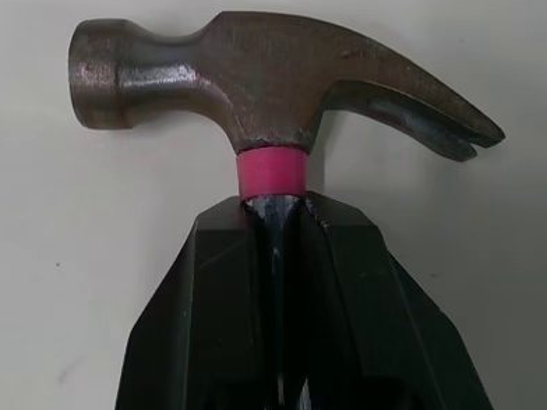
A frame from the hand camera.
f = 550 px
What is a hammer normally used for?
Driving in and pulling out nails
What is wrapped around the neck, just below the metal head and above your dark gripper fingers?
A pink band
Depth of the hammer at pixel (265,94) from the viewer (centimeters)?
9.3
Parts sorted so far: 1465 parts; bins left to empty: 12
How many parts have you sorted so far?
I have sorted 1465 parts so far.
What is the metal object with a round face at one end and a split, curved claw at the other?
It is a claw hammer.
